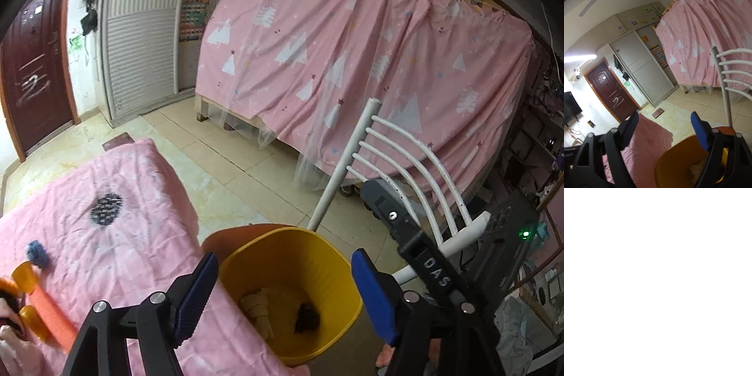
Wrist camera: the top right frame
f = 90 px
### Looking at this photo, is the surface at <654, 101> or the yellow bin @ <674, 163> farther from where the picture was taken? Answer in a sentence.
The surface at <654, 101> is deeper.

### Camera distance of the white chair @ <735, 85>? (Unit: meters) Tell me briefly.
Around 0.71 m.

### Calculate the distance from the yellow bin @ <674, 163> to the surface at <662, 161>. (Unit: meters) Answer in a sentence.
That's roughly 0.07 m.

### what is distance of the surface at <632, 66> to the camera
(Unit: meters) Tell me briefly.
1.99 m.

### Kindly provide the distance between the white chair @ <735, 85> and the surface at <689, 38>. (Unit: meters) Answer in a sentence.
I get 0.85 m.

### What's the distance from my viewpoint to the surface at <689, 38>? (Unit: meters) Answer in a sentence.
It's about 0.99 m away.

